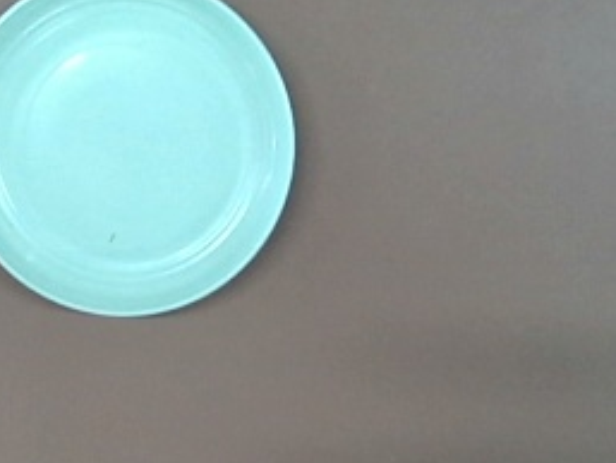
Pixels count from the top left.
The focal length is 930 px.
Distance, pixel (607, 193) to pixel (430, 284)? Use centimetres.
around 12.0 cm
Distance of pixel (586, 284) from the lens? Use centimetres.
around 60.1 cm
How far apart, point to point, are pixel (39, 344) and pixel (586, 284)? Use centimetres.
around 34.3 cm
